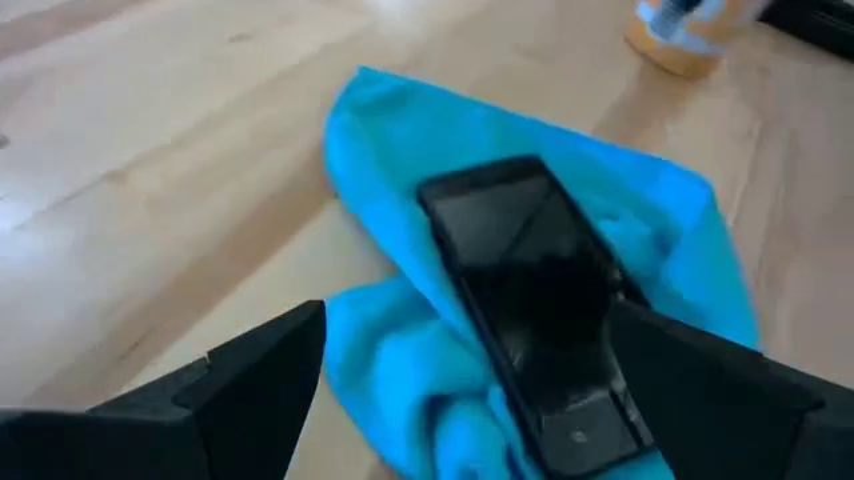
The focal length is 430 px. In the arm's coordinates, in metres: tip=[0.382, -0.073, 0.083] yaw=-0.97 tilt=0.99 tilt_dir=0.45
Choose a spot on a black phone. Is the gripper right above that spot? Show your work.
Black phone: at (535, 268)
Where the gripper would land: (418, 394)
Error right in the image ~ 0.050 m
Error up in the image ~ 0.058 m
Image right, in the arm's axes = (cos(yaw), sin(yaw)) = (cos(-0.97), sin(-0.97)) = (0.565, -0.825)
Image up, in the arm's axes = (-sin(yaw), cos(yaw)) = (0.825, 0.565)
Move = error right * image right + error up * image up = 0.050 * (0.565, -0.825) + 0.058 * (0.825, 0.565) = (0.076, -0.008) m
Goal = tip + move = (0.382, -0.073) + (0.076, -0.008) = (0.458, -0.081) m
Length of the move = sqrt(0.076**2 + (-0.008)**2) = 0.076 m
Lined up (within 0.02 m)? 0.076 >= 0.02, so no
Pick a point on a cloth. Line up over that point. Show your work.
Cloth: at (410, 132)
Where the gripper would land: (418, 394)
Error right in the image ~ -0.007 m
Error up in the image ~ 0.150 m
Image right, in the arm's axes = (cos(yaw), sin(yaw)) = (cos(-0.97), sin(-0.97)) = (0.565, -0.825)
Image up, in the arm's axes = (-sin(yaw), cos(yaw)) = (0.825, 0.565)
Move = error right * image right + error up * image up = -0.007 * (0.565, -0.825) + 0.150 * (0.825, 0.565) = (0.120, 0.091) m
Goal = tip + move = (0.382, -0.073) + (0.120, 0.091) = (0.502, 0.018) m
Length of the move = sqrt(0.120**2 + 0.091**2) = 0.151 m
Lined up before moving (within 0.02 m)? 0.151 >= 0.02, so no
